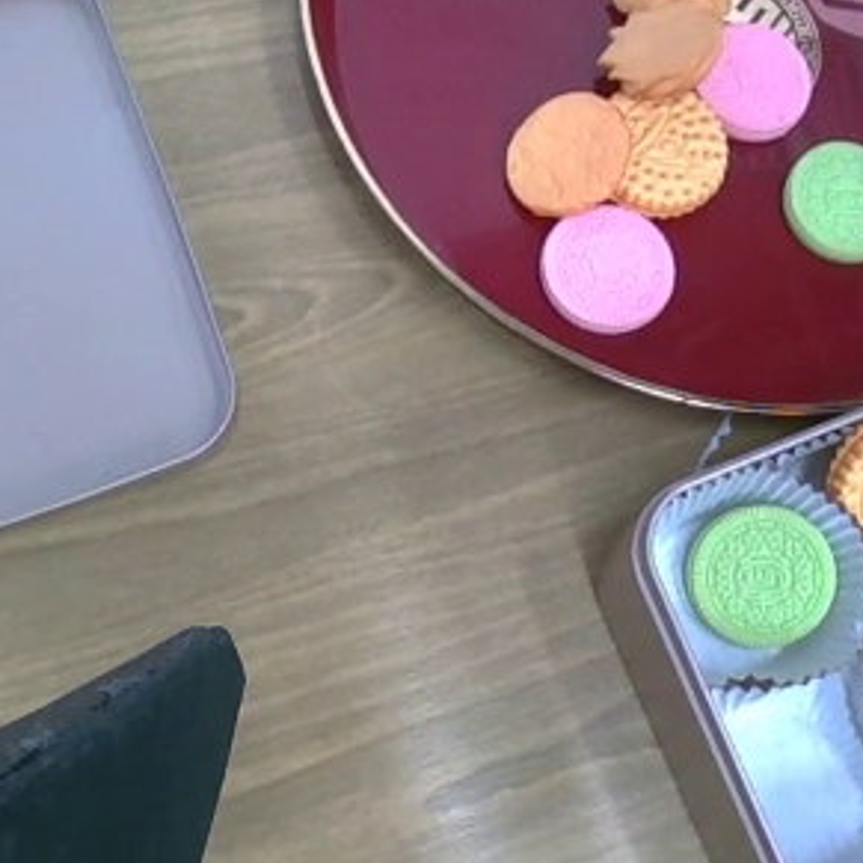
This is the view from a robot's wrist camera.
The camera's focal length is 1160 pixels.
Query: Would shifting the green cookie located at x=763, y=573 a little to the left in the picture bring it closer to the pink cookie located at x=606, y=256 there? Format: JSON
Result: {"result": "yes"}
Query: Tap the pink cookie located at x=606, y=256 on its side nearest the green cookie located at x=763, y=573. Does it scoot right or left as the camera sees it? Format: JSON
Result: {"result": "left"}
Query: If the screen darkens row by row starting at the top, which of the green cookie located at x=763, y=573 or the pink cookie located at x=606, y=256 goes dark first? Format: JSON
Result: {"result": "the pink cookie"}
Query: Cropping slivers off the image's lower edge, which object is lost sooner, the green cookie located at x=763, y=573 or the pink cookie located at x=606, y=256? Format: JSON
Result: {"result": "the green cookie"}
